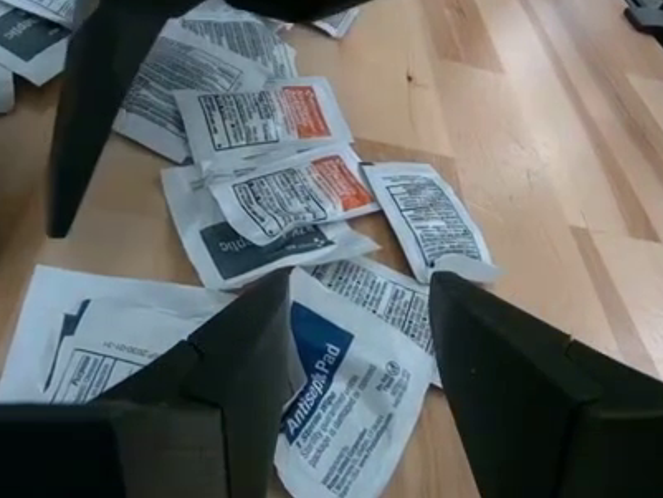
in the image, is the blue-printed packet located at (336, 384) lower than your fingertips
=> Yes.
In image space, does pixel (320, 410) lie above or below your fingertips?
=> Below.
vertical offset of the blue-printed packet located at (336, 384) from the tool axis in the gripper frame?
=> Down: 30 mm.
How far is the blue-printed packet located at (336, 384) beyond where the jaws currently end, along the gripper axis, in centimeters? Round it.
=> 1 centimeter.
